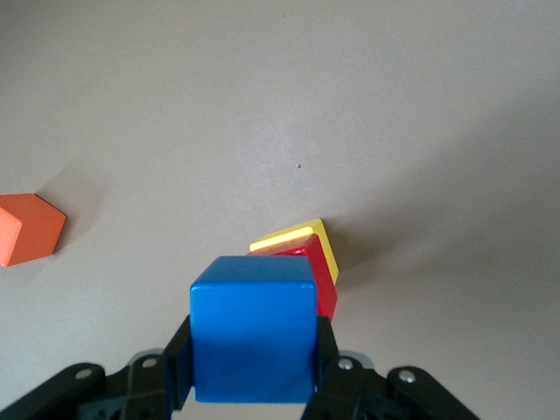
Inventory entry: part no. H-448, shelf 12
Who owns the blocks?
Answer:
Can't tell from the photo.
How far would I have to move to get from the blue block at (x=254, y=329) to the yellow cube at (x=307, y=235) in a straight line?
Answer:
11.1 cm.
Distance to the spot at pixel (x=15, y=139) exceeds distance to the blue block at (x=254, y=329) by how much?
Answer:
22.5 cm.
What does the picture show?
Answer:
It shows a few colourful blocks on a plain light surface, with a blue one between the dark fingers of a gripper.
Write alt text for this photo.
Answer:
A black gripper around a blue block, with red, yellow and orange blocks on a pale grey surface.
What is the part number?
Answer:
H-448
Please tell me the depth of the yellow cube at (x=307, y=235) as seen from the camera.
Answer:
23.2 cm.
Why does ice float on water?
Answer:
Ice floats because it is less dense than liquid water.
